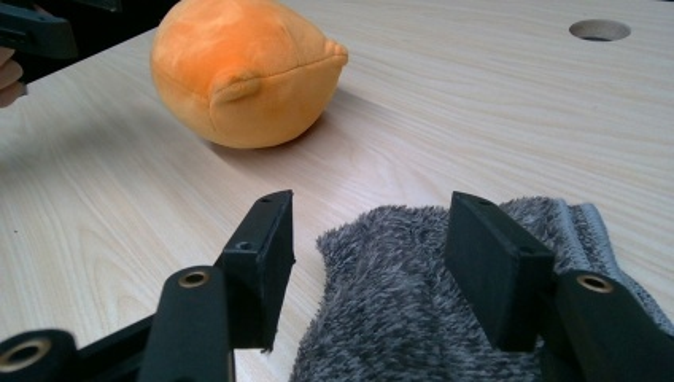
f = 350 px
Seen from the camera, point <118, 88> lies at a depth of 41.6 centimetres.
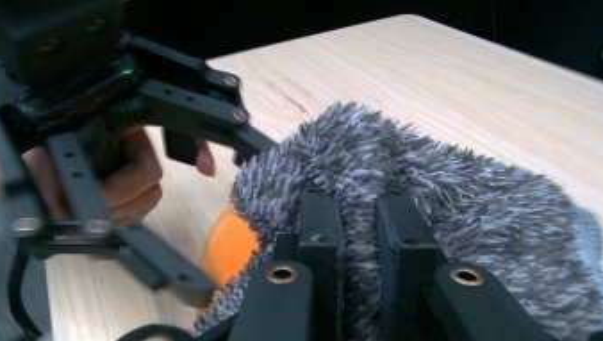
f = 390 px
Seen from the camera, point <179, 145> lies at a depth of 21.2 centimetres.
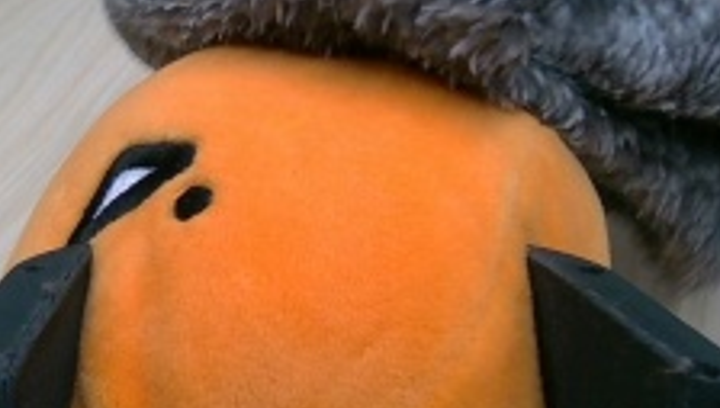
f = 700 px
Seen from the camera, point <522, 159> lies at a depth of 10.7 centimetres.
